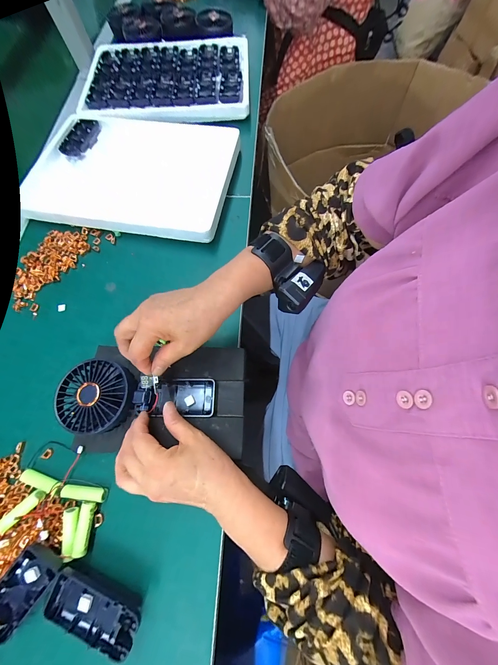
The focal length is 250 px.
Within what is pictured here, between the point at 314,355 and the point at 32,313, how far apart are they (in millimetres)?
426

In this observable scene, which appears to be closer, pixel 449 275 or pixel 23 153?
pixel 449 275

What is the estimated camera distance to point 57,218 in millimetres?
417

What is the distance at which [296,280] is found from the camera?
0.29 metres

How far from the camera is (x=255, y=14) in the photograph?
0.61 meters

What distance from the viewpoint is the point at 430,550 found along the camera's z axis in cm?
14.8

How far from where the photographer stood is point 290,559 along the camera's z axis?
223 millimetres

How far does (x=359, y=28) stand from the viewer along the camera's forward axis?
698mm

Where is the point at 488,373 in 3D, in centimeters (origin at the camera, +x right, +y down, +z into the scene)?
(13.3, 2.3, 14.0)

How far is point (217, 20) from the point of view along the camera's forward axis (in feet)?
1.78

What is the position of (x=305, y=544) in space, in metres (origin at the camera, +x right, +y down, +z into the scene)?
(0.052, 0.194, 0.231)

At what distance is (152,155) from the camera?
0.51m

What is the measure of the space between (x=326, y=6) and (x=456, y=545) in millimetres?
1077

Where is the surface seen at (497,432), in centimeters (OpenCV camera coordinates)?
(13.1, 5.3, 13.4)

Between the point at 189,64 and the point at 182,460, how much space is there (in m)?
0.75

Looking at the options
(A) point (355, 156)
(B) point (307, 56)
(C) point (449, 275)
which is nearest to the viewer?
(C) point (449, 275)

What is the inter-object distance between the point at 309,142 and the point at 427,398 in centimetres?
99.1

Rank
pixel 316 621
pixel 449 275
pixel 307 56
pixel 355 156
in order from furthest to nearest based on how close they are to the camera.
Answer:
pixel 355 156 > pixel 307 56 > pixel 316 621 > pixel 449 275

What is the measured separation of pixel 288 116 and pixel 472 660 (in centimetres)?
102.6

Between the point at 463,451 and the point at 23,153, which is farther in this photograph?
the point at 23,153

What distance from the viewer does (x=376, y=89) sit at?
0.72 m

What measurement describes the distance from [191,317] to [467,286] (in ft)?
0.70

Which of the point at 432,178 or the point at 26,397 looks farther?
the point at 26,397
